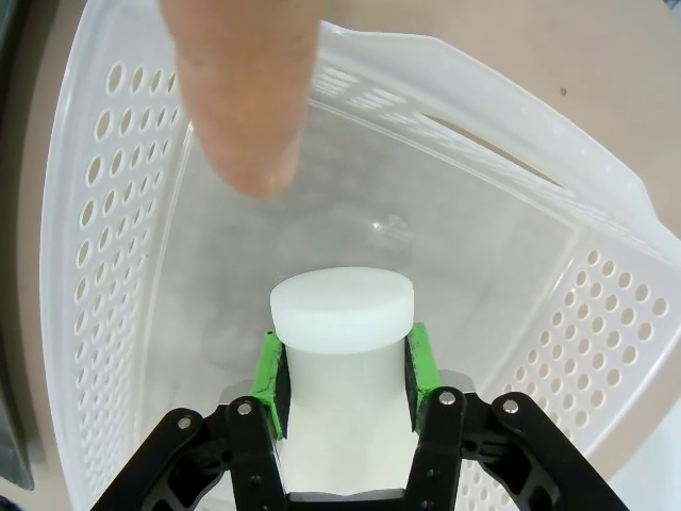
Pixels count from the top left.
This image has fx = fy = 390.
Ranking the point at (46, 371) and the point at (346, 459) by depth, the farther comes out as the point at (346, 459).
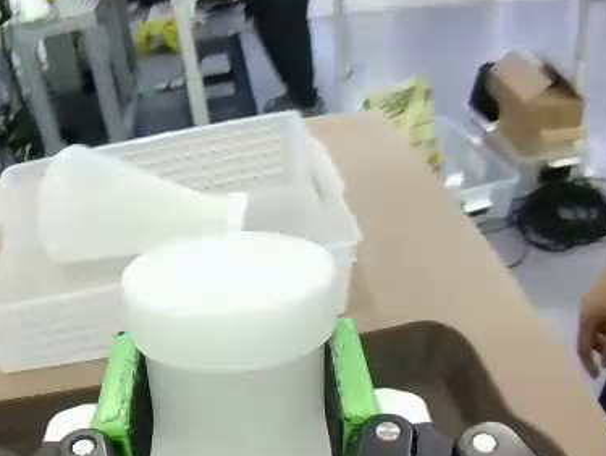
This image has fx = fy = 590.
Ranking the point at (63, 212) and the point at (477, 94) by depth, the farther comes out as the point at (477, 94).
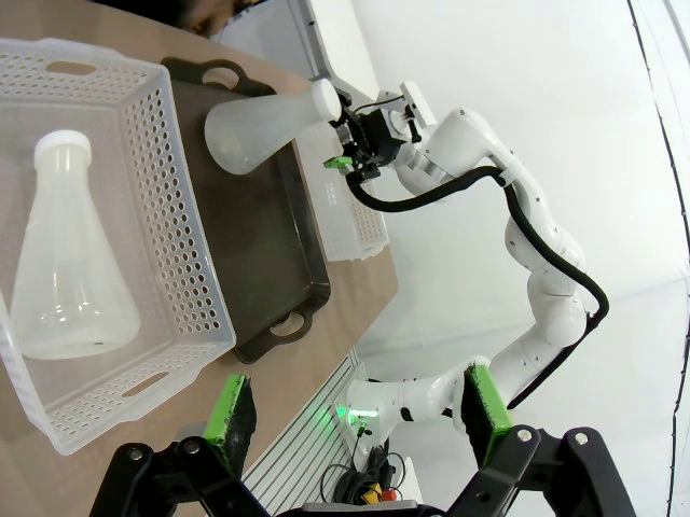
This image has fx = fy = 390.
Ranking the point at (389, 321) and the point at (39, 107) by depth, the farther comes out as the point at (389, 321).
